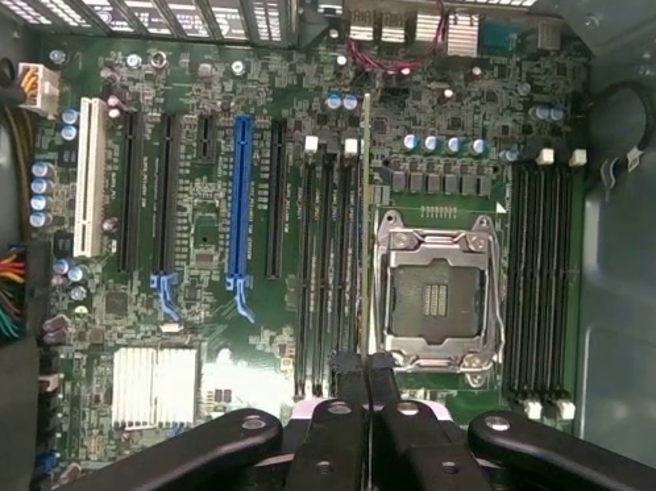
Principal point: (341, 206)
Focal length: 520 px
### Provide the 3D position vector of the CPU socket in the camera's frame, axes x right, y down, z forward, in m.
(0.056, 0.055, 0.307)

